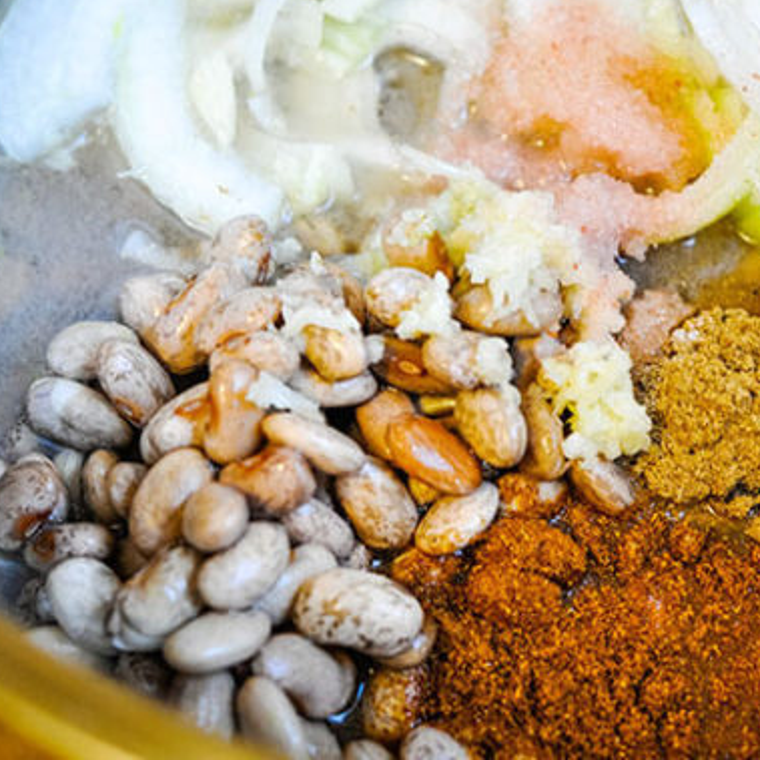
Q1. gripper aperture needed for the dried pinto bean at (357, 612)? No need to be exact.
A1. 1 cm or so.

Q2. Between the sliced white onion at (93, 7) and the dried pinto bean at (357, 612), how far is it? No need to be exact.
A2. Roughly 10 cm.

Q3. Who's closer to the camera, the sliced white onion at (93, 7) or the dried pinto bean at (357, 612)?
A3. The dried pinto bean, by the look of it.

